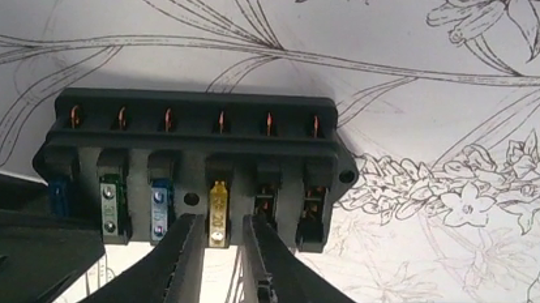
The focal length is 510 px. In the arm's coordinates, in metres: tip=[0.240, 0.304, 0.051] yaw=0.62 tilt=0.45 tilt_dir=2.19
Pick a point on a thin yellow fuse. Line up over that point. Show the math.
Thin yellow fuse: at (218, 197)
Where the gripper would land: (211, 213)
Error right in the image ~ 0.003 m
Error up in the image ~ 0.005 m
Image right, in the arm's axes = (cos(yaw), sin(yaw)) = (cos(0.62), sin(0.62)) = (0.814, 0.581)
Image up, in the arm's axes = (-sin(yaw), cos(yaw)) = (-0.581, 0.814)
Move = error right * image right + error up * image up = 0.003 * (0.814, 0.581) + 0.005 * (-0.581, 0.814) = (0.000, 0.006) m
Target = tip + move = (0.240, 0.304) + (0.000, 0.006) = (0.240, 0.310) m
Length of the move = sqrt(0.000**2 + 0.006**2) = 0.006 m
Lined up before the move (within 0.02 m)? 0.006 < 0.02, so yes
